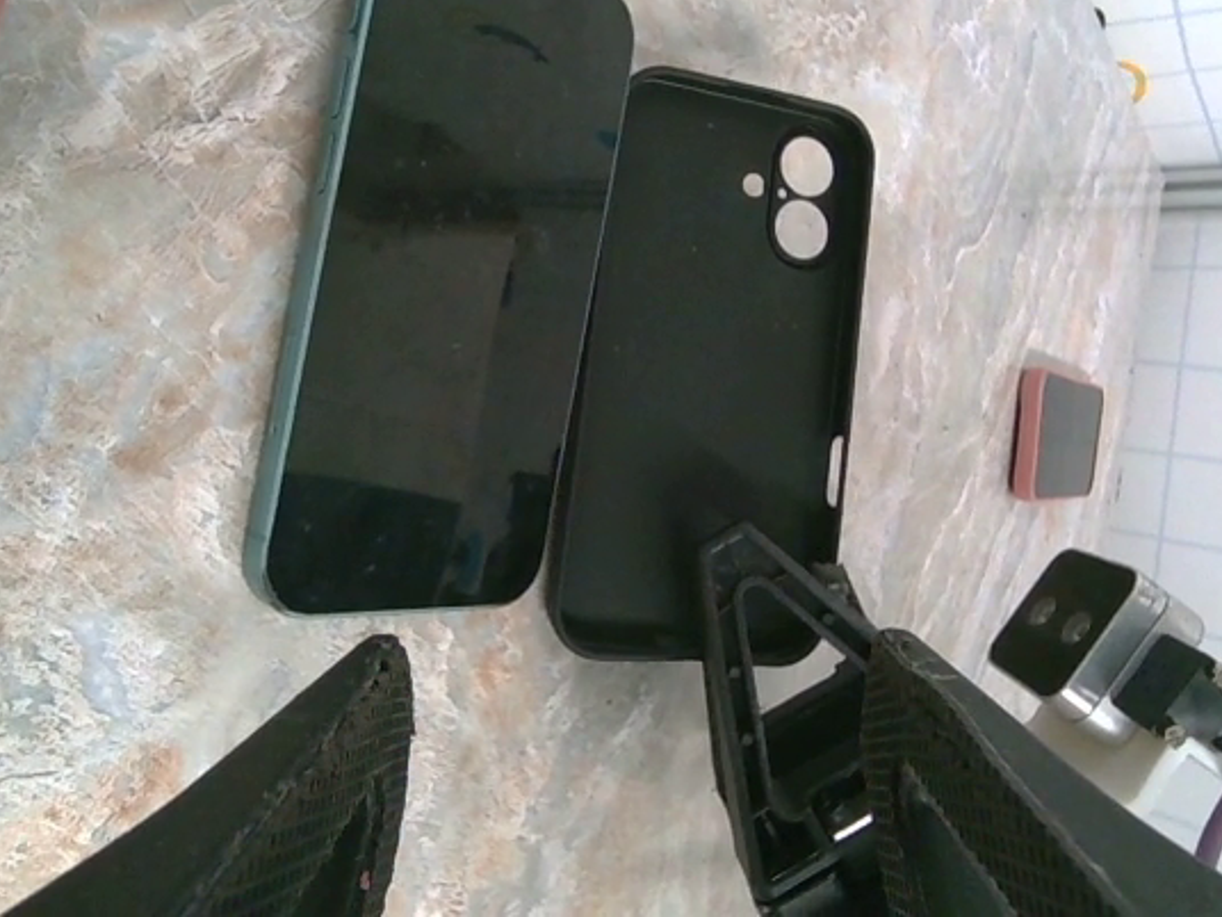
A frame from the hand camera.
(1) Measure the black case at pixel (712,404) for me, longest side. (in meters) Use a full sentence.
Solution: From one end to the other, the black case at pixel (712,404) is roughly 0.155 meters.
